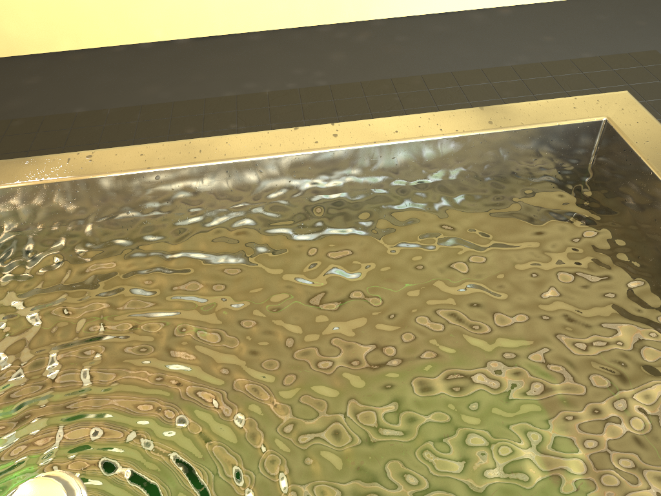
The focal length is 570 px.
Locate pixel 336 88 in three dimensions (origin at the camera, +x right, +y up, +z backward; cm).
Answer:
(3, 74, -283)

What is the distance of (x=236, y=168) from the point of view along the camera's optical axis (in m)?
1.14

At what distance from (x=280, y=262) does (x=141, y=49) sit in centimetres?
267

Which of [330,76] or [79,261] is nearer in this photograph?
[79,261]

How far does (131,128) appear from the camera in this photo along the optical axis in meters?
2.65

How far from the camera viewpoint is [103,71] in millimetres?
3101

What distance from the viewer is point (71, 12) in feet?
10.4

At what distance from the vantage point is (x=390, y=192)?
121 cm

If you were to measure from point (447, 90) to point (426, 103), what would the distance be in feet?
0.51

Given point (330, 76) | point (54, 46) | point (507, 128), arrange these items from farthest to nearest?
point (54, 46)
point (330, 76)
point (507, 128)

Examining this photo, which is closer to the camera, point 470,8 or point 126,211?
point 126,211

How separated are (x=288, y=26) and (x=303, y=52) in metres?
0.34

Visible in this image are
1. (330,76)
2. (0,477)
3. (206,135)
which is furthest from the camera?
(330,76)

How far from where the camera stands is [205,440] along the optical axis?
2.68 feet

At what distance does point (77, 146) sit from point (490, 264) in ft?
7.02

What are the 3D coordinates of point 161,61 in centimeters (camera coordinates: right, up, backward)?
(-93, 98, -315)

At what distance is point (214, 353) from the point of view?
934 mm

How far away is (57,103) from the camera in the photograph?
9.40 feet

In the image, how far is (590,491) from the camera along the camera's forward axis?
2.43 feet

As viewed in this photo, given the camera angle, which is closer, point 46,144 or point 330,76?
point 46,144

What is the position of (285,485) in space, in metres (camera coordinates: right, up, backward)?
(-0.06, -0.33, -0.76)

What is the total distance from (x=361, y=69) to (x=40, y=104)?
1.63 m

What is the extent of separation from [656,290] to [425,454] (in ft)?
1.68
